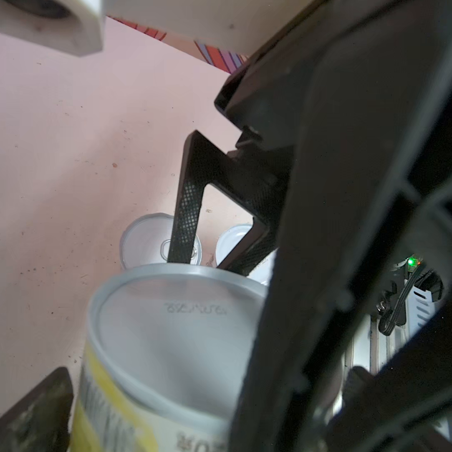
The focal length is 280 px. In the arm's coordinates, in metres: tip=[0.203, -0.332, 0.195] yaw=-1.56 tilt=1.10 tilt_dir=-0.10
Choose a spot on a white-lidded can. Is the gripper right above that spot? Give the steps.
White-lidded can: pixel (132, 409)
Going straight down, the gripper lands at: (207, 386)
Offset right in the picture ≈ -0.023 m
Offset up in the picture ≈ -0.009 m
Picture right, in the arm's axes = (cos(yaw), sin(yaw)) = (cos(-1.56), sin(-1.56)) = (0.011, -1.000)
Picture up, in the arm's axes = (-sin(yaw), cos(yaw)) = (1.000, 0.011)
Move = offset right * picture right + offset up * picture up = -0.023 * (0.011, -1.000) + (-0.009) * (1.000, 0.011) = (-0.009, 0.023) m
New position = tip + move = (0.203, -0.332) + (-0.009, 0.023) = (0.194, -0.309) m
Distance to move = sqrt((-0.009)^2 + 0.023^2) = 0.025 m
Lined up (within 0.02 m)? 0.025 >= 0.02, so no
